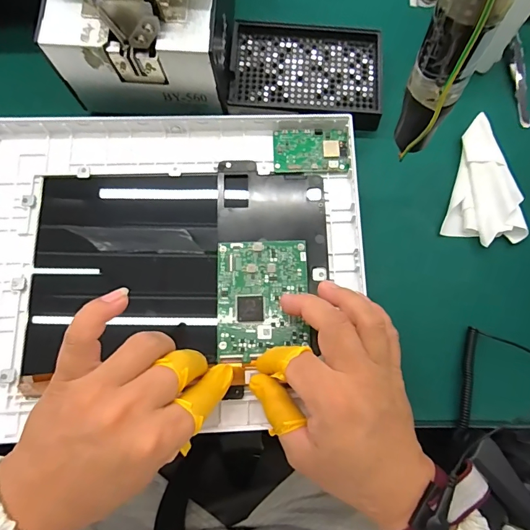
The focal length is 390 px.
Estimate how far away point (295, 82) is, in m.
0.346
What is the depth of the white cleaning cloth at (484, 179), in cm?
34.8
